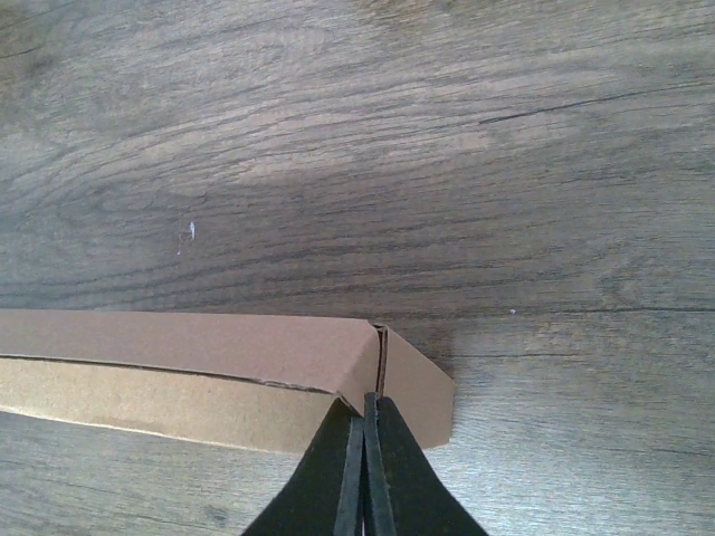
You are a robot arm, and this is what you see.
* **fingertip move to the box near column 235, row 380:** 1.1 in left, 0.3 in up, 0.3 in forward.
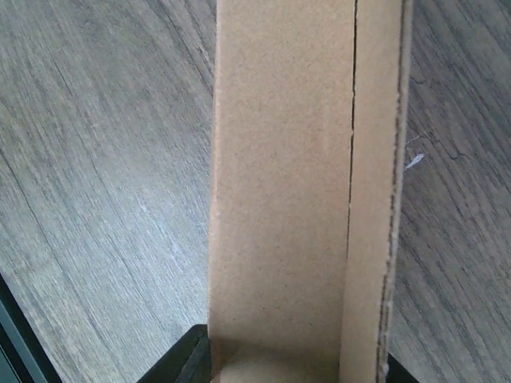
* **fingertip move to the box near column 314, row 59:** 0.3 in right, 2.7 in up, 0.4 in forward.
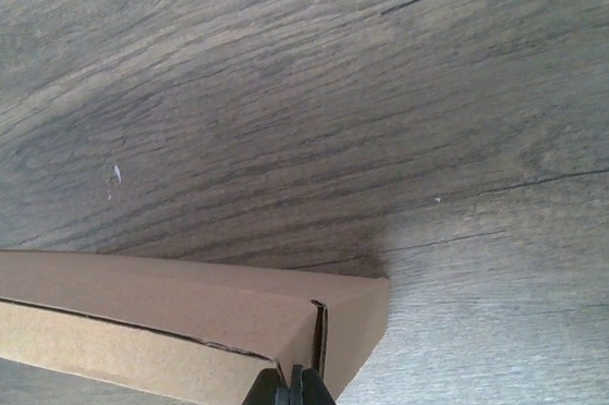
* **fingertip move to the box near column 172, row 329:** 1.1 in left, 0.4 in up, 0.4 in forward.
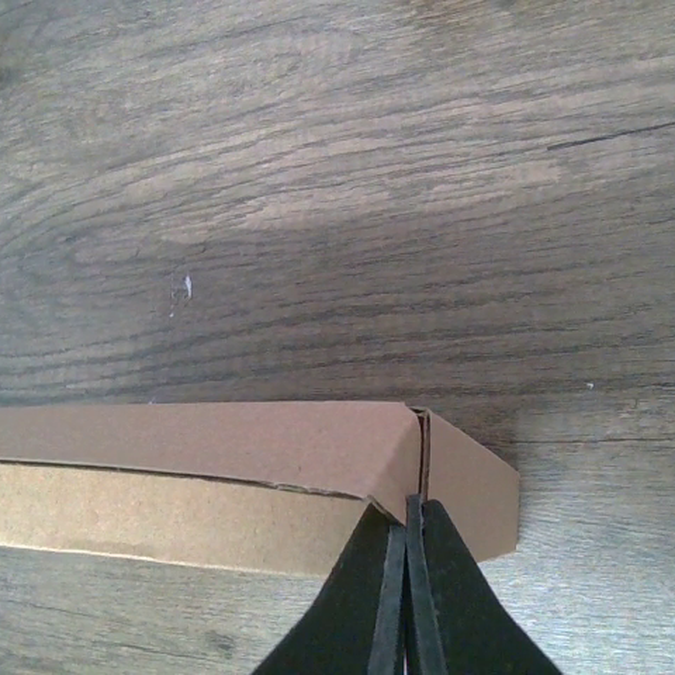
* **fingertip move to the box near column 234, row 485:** 1.2 in left, 0.2 in up, 0.3 in forward.
